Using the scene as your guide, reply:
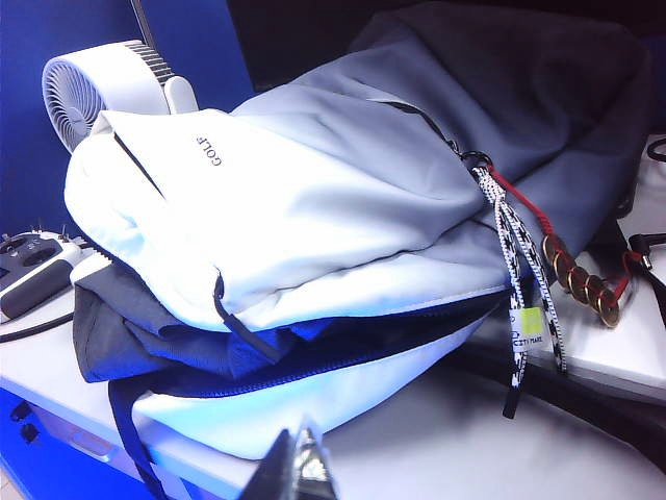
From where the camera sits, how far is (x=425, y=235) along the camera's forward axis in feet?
1.066

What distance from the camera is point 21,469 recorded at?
2.627 feet

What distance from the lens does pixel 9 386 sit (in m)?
0.522

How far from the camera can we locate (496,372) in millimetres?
322

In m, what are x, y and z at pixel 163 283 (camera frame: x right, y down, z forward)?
(-0.119, 0.024, 0.324)

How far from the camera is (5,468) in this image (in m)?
0.791

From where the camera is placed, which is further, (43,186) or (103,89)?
(43,186)

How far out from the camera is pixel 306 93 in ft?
1.421

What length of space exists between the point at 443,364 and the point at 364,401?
0.356 feet

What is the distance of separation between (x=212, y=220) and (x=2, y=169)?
0.670m

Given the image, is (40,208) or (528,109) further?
(40,208)

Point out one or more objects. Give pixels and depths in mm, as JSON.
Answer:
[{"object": "gray clothes", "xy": [135, 333], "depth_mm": 351}, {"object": "backpack", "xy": [312, 198], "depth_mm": 315}]

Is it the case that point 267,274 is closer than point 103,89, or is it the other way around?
point 267,274

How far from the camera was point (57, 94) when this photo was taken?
0.774m

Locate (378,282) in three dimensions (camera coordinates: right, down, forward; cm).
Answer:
(2.4, 2.1, 29.1)

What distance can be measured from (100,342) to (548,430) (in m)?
0.334

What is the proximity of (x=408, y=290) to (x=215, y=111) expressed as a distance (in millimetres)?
216

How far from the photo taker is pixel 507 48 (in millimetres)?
394
